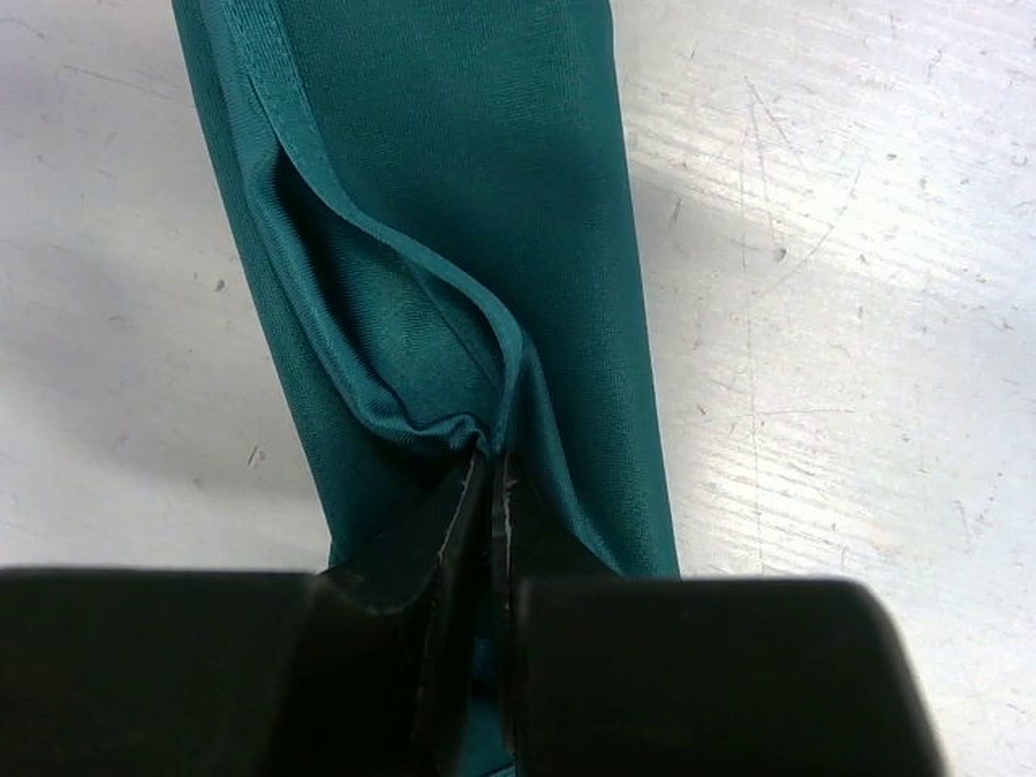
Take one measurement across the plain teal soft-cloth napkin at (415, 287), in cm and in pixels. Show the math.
Actual span ≈ 8.5 cm
Edges: (257, 307), (636, 261)
Span in the image = sqrt((636 - 257)^2 + (307 - 261)^2) = 382 px
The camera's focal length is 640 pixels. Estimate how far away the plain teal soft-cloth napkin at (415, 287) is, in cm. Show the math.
Depth = focal length * actual span / span in the image = 640 * 8.5 / 382 = 14.2 cm
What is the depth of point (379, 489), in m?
0.151
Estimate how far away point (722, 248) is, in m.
0.137
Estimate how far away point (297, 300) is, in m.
0.139
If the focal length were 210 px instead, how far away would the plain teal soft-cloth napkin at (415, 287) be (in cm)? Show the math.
Depth = focal length * actual span / span in the image = 210 * 8.5 / 382 = 4.7 cm
